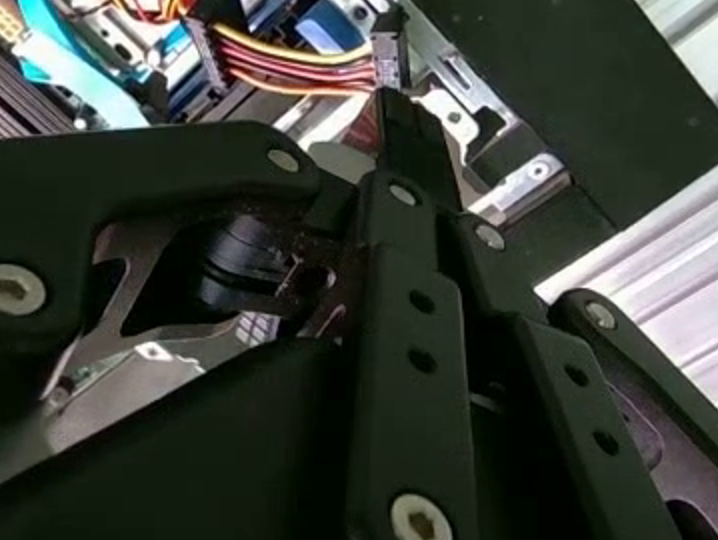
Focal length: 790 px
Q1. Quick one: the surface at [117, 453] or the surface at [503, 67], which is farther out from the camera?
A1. surface at [503, 67]

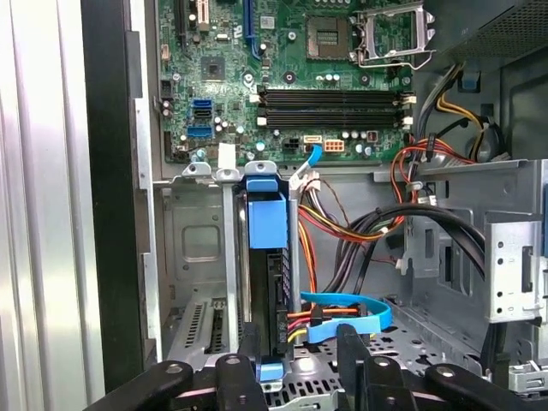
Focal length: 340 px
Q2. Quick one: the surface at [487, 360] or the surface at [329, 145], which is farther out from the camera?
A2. surface at [329, 145]

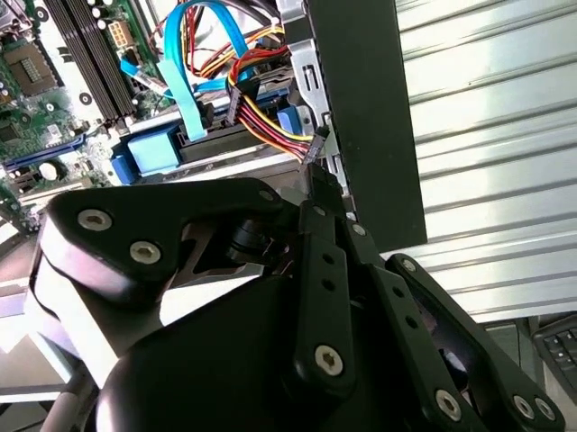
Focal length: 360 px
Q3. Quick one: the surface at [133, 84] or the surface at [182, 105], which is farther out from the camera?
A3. surface at [133, 84]

